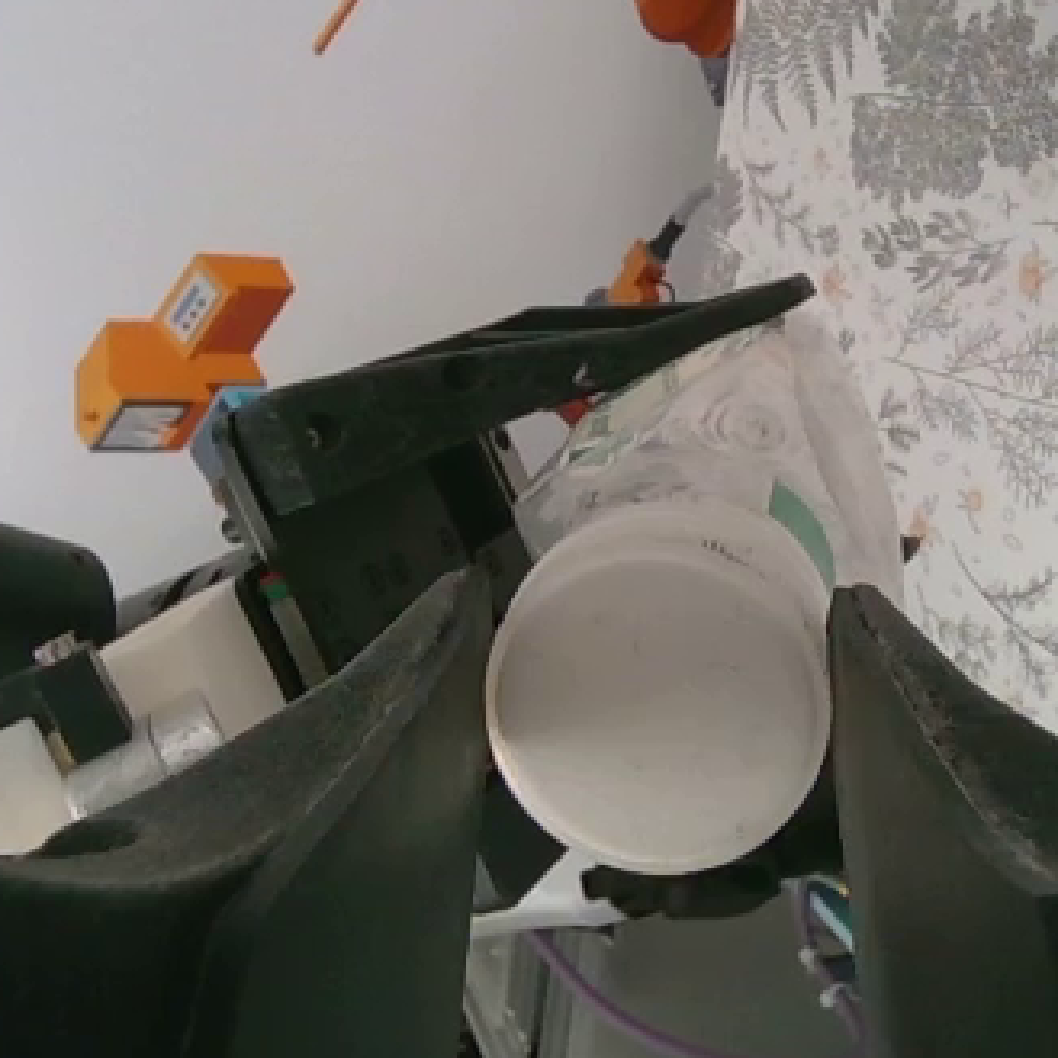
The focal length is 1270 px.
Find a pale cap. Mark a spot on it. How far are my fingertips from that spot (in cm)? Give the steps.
Where the fingertips would meet: pixel (663, 601), depth: about 14.9 cm
Pale cap: pixel (660, 686), depth: about 14.0 cm
Ahead = object depth - fingertip depth = 14.0 - 14.9 = -0.9 cm
Right of the fingertips: about 0.0 cm
Down from the fingertips: about 0.8 cm
Distance = sqrt(ahead^2 + right^2 + down^2) = sqrt((-0.9)^2 + 0.0^2 + 0.8^2) = 1.2 cm
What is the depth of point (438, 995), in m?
0.114
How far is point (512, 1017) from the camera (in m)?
1.082
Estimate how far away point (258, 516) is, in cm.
23.6
